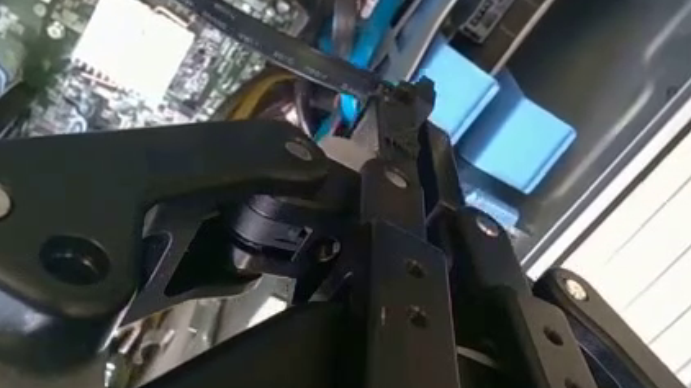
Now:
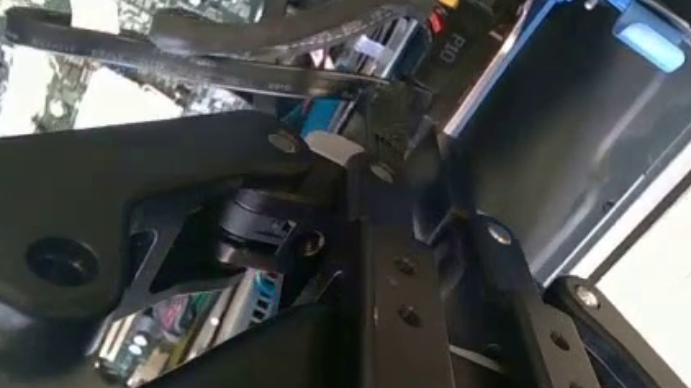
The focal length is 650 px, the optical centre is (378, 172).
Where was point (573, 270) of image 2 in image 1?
[645, 145]
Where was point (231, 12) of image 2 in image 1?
out of view
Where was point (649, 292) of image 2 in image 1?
[618, 232]
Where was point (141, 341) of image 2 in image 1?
hidden
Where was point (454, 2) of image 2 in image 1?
out of view
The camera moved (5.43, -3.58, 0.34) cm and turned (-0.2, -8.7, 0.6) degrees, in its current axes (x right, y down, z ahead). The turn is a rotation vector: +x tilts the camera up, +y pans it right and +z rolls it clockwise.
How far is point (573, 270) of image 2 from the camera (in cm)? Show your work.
Match in image 1: (645, 145)
Lens distortion: small
Corrected for the turn = (645, 145) rotated by (0.2, 8.7, -0.6) degrees = (769, 137)
Shift in x = 769 - 573 = 196 px
Pixels from centre = 769 - 378 = 391 px
Depth = (focal length · move right - pixels from centre · move ahead) / shift = (650 · 5.43 - 391 · 0.34) / 196 = (3529.5 - 132.94) / 196 = 3396.56 / 196 = 17.3 cm
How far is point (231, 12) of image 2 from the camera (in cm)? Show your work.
Match in image 1: out of view, so can't triangulate
Depth by eye ≈ 29.4 cm
